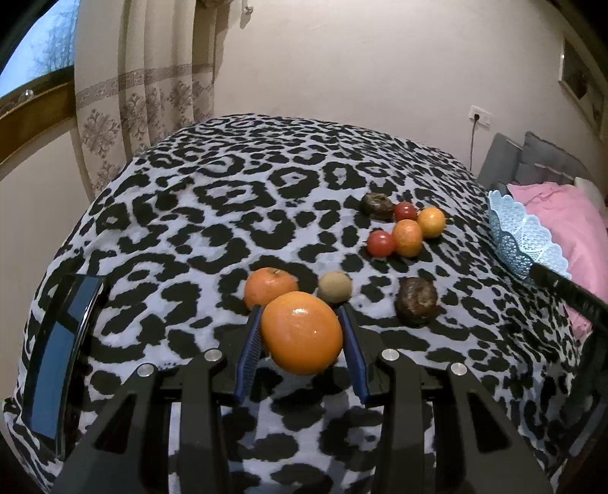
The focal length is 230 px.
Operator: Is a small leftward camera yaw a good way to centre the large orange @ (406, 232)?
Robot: No.
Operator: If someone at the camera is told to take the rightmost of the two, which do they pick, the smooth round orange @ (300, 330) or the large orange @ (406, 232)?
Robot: The large orange.
